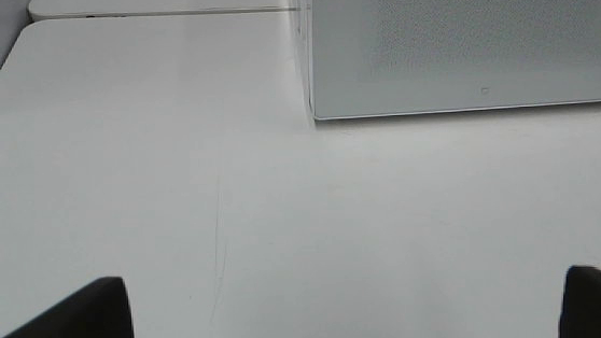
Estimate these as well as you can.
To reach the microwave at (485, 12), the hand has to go right.
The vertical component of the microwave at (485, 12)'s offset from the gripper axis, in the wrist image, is 3.1cm up.
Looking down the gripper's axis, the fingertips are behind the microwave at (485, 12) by 34.6cm.
